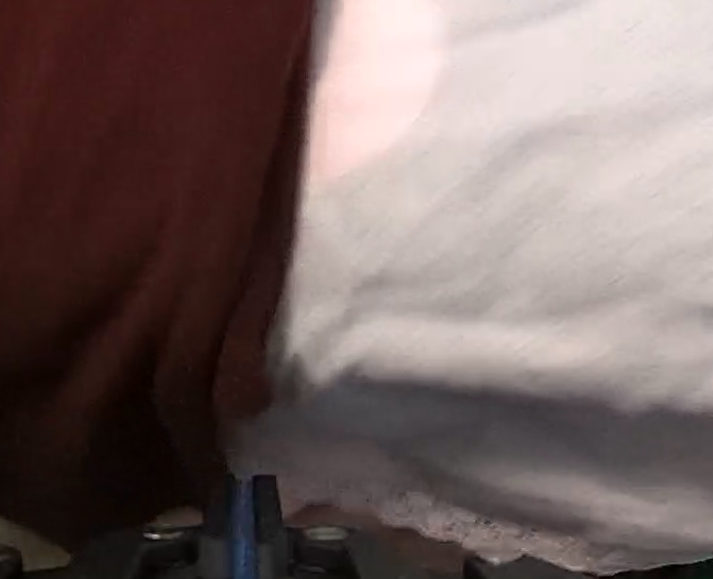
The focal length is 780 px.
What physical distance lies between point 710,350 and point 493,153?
6.1 cm

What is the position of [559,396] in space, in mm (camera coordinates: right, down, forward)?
(43, 22, 164)

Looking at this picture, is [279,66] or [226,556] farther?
[279,66]

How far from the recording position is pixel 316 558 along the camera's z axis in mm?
100

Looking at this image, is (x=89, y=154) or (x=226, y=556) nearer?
(x=226, y=556)

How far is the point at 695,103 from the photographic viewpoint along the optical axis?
162mm

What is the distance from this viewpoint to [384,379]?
169mm

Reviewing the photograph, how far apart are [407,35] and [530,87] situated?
3.1 centimetres

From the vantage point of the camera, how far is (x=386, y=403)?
6.91 inches

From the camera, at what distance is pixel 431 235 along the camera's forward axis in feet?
0.54

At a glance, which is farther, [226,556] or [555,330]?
[555,330]

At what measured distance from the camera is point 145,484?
198 millimetres

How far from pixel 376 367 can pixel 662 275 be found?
0.206 feet

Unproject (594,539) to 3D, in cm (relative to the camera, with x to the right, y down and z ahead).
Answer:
(6.4, 6.5, 19.8)

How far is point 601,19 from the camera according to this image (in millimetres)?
172

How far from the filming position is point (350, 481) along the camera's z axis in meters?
0.20

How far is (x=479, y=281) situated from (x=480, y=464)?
51 millimetres

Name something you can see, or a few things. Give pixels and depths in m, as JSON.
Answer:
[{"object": "polka-dot bedsheet", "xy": [632, 120], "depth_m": 0.163}]
